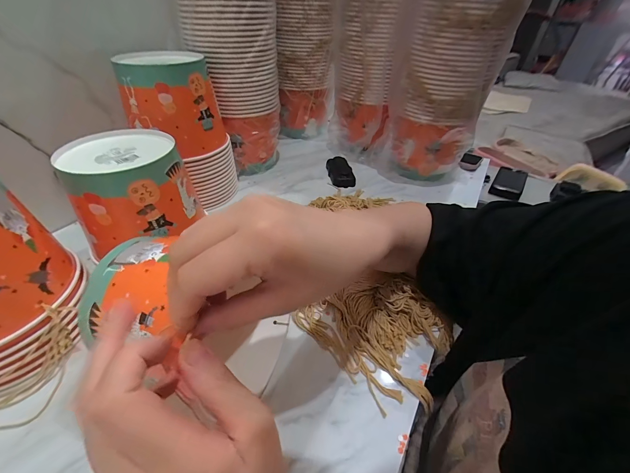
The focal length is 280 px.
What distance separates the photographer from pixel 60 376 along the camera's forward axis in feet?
0.980

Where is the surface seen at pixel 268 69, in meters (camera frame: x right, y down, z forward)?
(-0.087, -0.315, 0.534)

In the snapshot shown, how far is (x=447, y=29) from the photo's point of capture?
0.448 meters

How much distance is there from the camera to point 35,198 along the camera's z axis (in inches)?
17.08

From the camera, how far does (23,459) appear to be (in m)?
0.247

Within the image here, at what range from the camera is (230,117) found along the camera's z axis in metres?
0.539

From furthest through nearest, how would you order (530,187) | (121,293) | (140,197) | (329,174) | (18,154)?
1. (530,187)
2. (329,174)
3. (18,154)
4. (140,197)
5. (121,293)

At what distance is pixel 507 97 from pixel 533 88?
29.6 centimetres

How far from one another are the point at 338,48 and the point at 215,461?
0.751 metres

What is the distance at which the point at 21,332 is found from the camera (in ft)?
0.899

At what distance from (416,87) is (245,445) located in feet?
1.905

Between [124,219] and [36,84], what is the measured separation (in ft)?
0.870

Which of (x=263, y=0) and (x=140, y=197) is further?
(x=263, y=0)

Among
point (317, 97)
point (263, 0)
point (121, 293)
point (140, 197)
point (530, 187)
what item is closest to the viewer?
point (121, 293)

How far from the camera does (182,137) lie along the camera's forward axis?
0.446 meters

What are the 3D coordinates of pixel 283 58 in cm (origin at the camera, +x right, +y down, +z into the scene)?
(-7.4, -41.8, 66.4)

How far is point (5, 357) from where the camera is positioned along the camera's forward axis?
0.274 m

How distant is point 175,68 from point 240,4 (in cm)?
16.6

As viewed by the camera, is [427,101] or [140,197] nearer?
[140,197]

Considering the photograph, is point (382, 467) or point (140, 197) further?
point (140, 197)

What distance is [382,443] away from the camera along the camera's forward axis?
26.5 cm

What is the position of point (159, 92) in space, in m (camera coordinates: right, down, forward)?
(-0.225, -0.208, 0.408)

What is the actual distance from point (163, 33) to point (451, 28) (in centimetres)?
47.6
